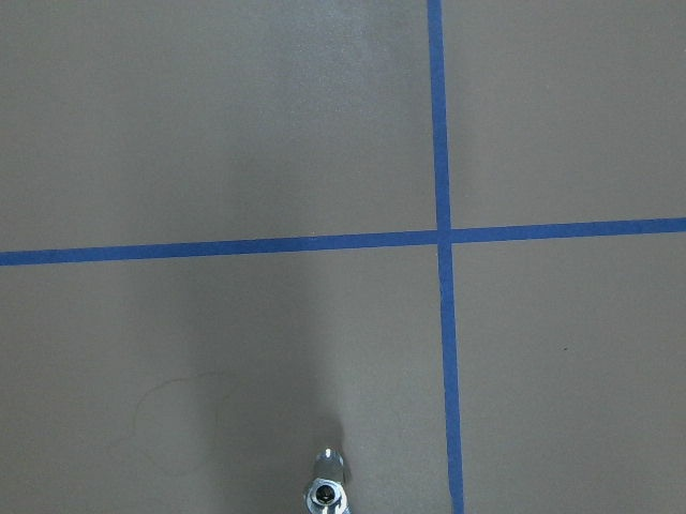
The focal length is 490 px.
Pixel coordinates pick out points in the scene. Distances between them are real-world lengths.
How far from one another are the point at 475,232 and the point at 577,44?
0.498 feet

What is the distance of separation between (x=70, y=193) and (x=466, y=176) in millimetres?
284

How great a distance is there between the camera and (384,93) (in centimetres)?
35.2

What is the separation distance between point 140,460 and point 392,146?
0.951ft

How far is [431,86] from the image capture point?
0.351 meters

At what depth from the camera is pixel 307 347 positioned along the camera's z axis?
354 millimetres

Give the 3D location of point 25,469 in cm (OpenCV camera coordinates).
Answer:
(-23.1, 15.6, 35.7)

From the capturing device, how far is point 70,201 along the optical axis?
1.165ft

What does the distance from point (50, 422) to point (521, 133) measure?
39.6 centimetres

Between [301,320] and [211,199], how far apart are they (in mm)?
108

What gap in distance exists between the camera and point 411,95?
351 millimetres

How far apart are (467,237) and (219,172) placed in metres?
0.183

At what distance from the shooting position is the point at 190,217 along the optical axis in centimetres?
35.4

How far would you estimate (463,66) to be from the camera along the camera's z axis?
1.151 feet

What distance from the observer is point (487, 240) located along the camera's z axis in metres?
0.351

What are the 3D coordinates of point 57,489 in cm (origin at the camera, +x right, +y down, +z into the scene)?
(-20.7, 17.0, 35.6)

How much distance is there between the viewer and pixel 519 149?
35.1 cm

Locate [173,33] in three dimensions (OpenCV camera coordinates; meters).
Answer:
(-0.122, -0.159, 0.354)
